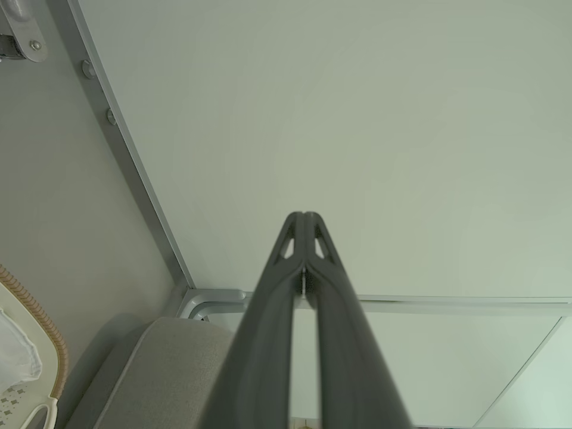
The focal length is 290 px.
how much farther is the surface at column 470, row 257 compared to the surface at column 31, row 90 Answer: About 8.9 inches.
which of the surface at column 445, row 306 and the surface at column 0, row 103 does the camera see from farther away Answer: Farther: the surface at column 445, row 306
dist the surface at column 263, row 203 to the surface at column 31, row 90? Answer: Roughly 18.6 inches.
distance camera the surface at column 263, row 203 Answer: Maybe 27.1 inches.
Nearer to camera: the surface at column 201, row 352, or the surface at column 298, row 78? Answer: Pretty sure it's the surface at column 298, row 78.
